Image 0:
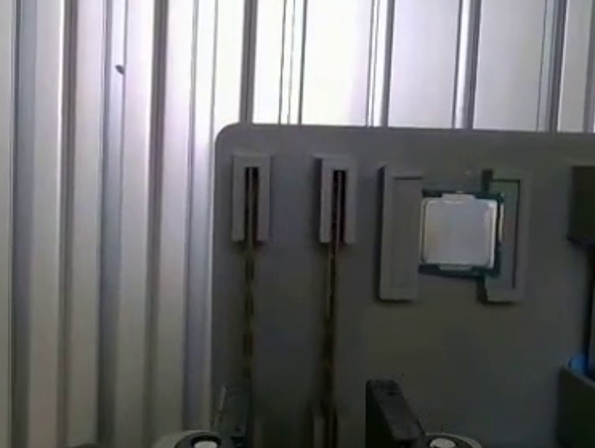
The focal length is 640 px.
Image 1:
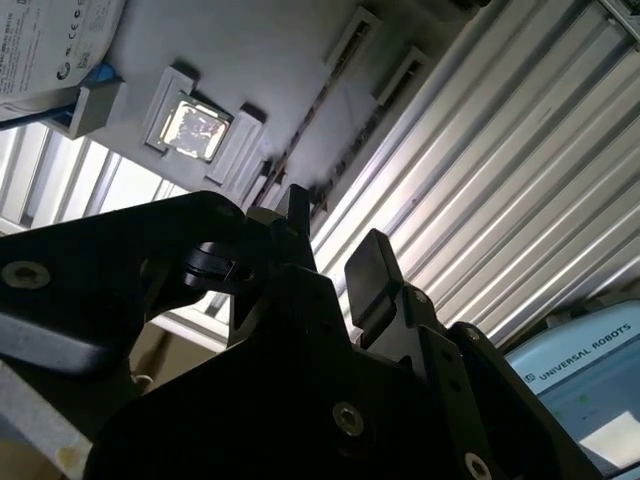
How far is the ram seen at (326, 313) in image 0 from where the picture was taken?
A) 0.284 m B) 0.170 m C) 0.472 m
A
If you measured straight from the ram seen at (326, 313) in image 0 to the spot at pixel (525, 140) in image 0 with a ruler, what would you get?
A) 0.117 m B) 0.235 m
A
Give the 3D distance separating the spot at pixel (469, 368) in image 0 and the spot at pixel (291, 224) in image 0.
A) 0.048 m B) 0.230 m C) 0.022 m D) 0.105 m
D
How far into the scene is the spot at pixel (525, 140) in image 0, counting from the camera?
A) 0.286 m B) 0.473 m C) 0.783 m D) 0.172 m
A
